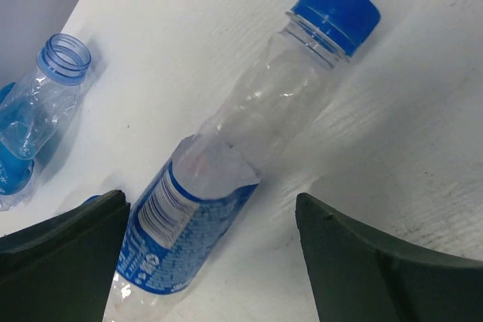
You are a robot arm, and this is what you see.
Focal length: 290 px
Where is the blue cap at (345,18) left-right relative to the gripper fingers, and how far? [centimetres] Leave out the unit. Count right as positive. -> +4.9
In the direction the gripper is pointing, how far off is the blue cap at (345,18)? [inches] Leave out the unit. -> 0.9
